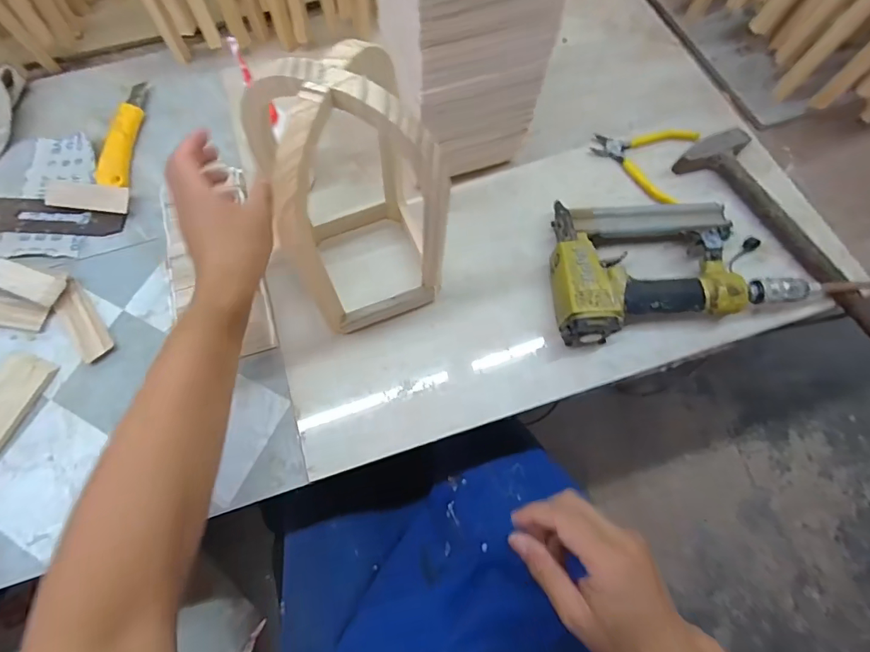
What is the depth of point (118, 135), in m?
0.543
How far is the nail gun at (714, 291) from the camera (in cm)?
45.5
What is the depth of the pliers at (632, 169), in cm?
51.8
